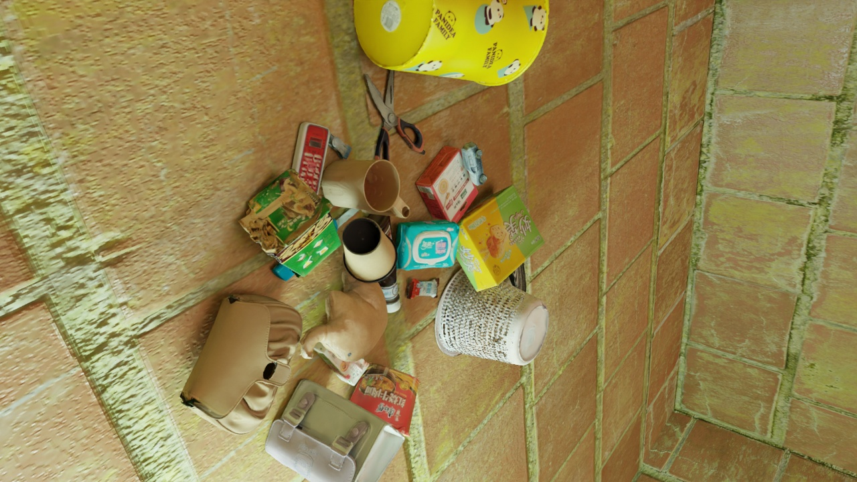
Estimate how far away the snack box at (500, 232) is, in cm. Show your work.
Edge pixels: (458, 262), (531, 218)
Actual span ≈ 18.9 cm
Span in pixels = √((531 - 458)² + (262 - 218)²) = 85 px
Focal length ≈ 610 px
Distance = focal length × actual span / span in pixels = 610 × 18.9 / 85 = 135.6 cm
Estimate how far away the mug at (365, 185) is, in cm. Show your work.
Edge pixels: (323, 195), (409, 208)
Actual span ≈ 14.5 cm
Span in pixels = √((409 - 323)² + (208 - 195)²) = 87 px
Distance = focal length × actual span / span in pixels = 610 × 14.5 / 87 = 101.7 cm
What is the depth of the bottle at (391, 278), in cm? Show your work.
Edge pixels: (378, 215), (396, 312)
Actual span ≈ 18.4 cm
Span in pixels = √((396 - 378)² + (312 - 215)²) = 99 px
Distance = focal length × actual span / span in pixels = 610 × 18.4 / 99 = 113.4 cm
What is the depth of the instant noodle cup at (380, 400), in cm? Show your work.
Edge pixels: (355, 384), (411, 421)
Actual span ≈ 12.9 cm
Span in pixels = √((411 - 355)² + (421 - 384)²) = 67 px
Distance = focal length × actual span / span in pixels = 610 × 12.9 / 67 = 117.4 cm
